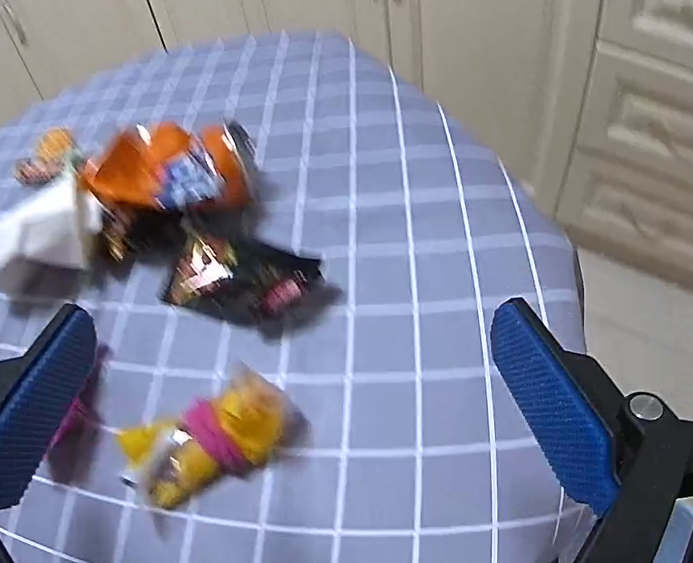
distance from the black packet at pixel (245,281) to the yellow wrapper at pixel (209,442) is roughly 0.092 m
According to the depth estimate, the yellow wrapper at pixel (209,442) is 0.204 m from the camera.
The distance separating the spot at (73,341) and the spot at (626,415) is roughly 0.112 m.
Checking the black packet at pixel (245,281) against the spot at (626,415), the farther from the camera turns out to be the black packet at pixel (245,281).
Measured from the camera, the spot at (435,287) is 0.264 m away.
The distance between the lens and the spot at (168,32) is 1.254 m.
